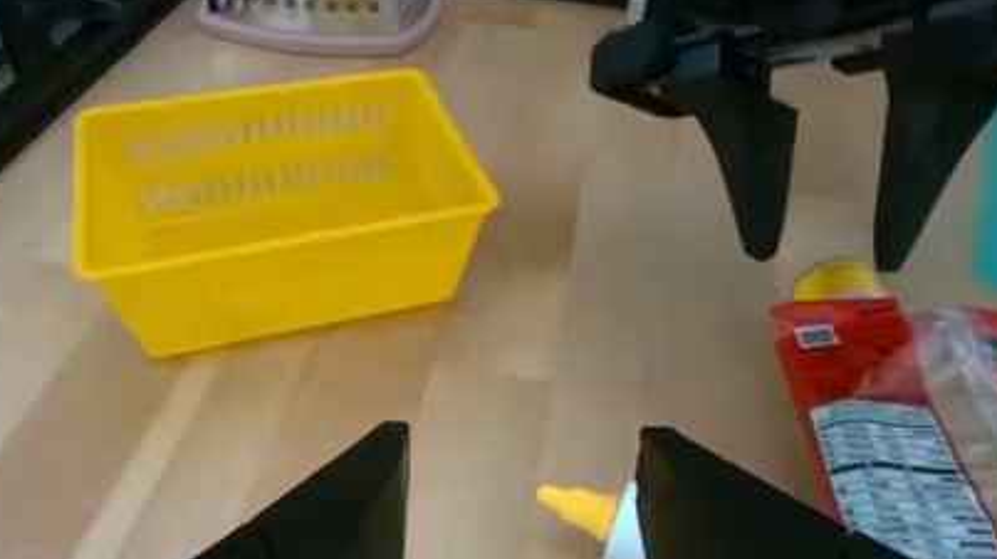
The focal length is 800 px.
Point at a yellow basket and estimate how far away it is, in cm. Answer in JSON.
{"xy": [275, 201], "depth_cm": 38.0}
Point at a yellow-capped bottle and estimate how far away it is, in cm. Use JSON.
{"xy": [599, 520], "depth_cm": 24.4}
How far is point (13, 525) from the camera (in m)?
0.26
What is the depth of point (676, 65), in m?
0.31
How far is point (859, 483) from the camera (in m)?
0.23
